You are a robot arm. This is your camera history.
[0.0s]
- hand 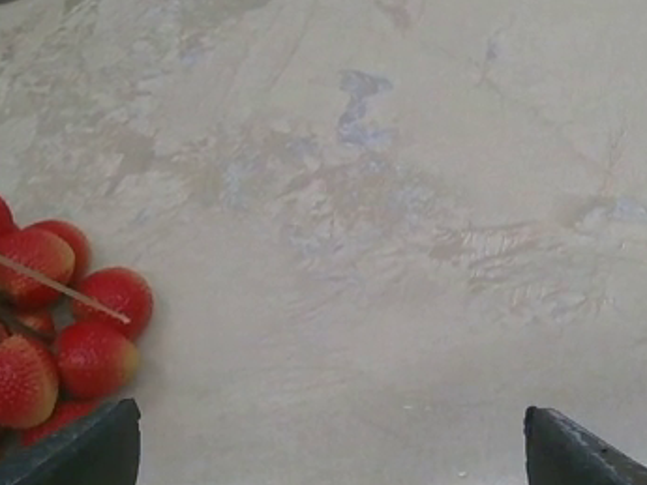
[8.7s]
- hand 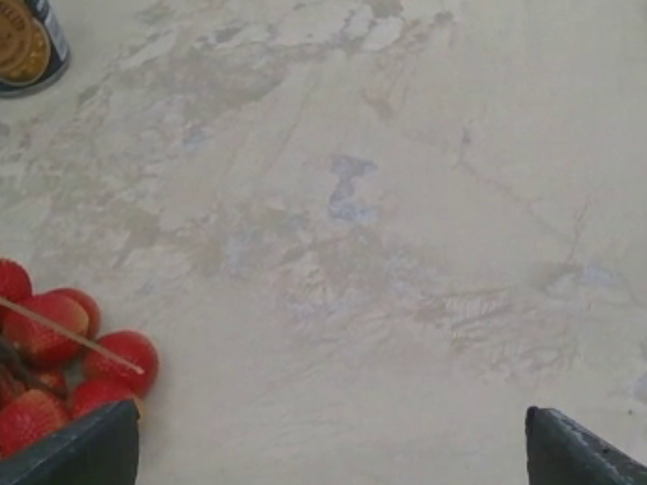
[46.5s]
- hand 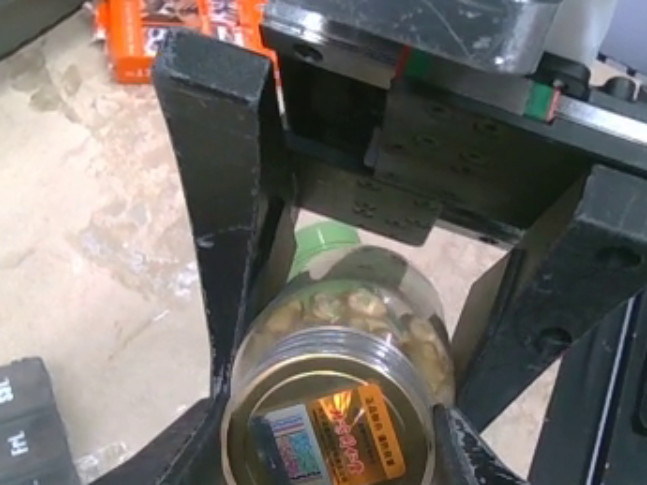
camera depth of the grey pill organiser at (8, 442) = 33.9 cm
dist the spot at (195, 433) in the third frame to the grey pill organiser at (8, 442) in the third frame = 25.7 cm
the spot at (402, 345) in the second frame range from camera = 41.1 cm
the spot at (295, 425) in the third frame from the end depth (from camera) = 35.1 cm
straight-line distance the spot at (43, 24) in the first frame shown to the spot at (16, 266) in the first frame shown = 27.5 cm
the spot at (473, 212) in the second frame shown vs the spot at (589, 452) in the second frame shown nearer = the spot at (589, 452) in the second frame shown
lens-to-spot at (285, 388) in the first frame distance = 36.1 cm
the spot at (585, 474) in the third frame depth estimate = 40.5 cm
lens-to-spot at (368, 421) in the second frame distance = 38.5 cm
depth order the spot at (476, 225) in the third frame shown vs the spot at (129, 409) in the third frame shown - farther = the spot at (129, 409) in the third frame shown
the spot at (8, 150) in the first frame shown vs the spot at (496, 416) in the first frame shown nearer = the spot at (496, 416) in the first frame shown
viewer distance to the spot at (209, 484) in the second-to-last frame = 37.2 cm
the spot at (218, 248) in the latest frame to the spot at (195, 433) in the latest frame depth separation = 4.8 cm
